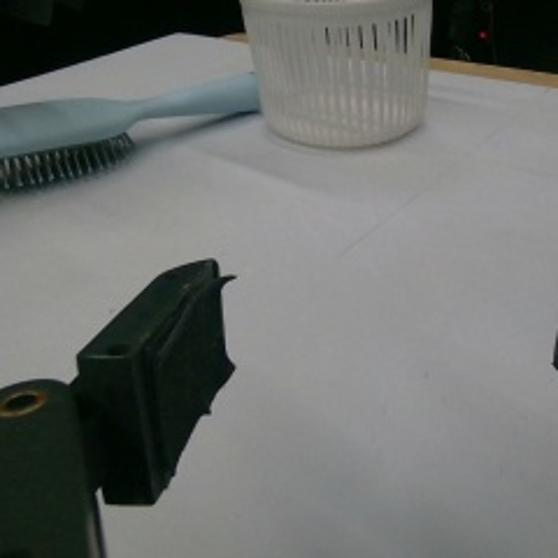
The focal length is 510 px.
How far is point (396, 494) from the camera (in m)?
0.153
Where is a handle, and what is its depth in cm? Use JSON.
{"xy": [226, 96], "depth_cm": 39.4}
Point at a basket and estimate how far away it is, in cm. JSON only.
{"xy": [338, 49], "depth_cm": 30.1}
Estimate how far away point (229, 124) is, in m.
0.402
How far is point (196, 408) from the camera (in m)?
0.086
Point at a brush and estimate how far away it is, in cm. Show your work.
Pixel: (38, 145)
Endpoints: (94, 99), (104, 168)
Span in pixels = sqrt((104 - 94)^2 + (168 - 99)^2) = 70 px
Real span ≈ 4.6 cm
Depth = focal length * real span / span in pixels = 510 * 4.6 / 70 = 33.5 cm
